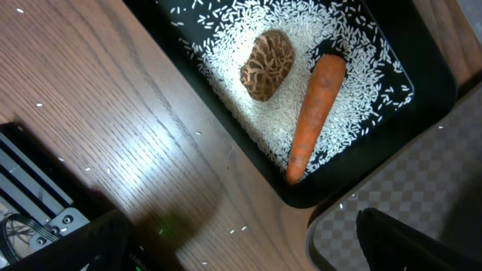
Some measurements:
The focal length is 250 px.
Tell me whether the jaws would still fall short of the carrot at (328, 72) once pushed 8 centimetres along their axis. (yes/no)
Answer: Yes.
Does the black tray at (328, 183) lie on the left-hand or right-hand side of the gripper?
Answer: The black tray at (328, 183)? right.
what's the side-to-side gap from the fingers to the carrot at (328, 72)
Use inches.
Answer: Just about 3.1 inches to the right.
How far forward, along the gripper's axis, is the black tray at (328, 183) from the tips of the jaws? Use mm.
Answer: 142 millimetres forward.
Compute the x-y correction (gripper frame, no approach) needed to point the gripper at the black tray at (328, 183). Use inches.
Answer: The gripper should go 3.6 inches to the right and 3.5 inches down.
